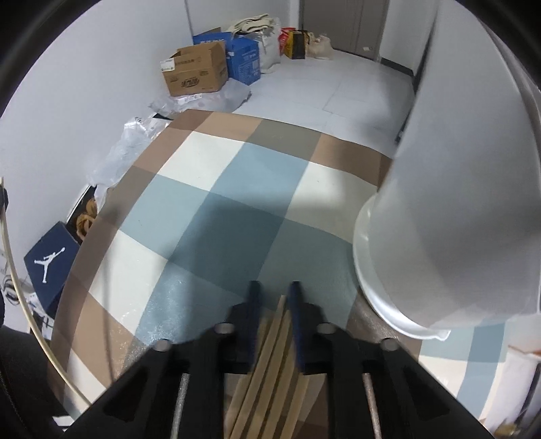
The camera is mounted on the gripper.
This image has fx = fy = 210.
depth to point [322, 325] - 81 mm
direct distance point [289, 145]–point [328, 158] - 36 mm
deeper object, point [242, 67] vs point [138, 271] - Point [242, 67]
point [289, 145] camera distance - 175 mm
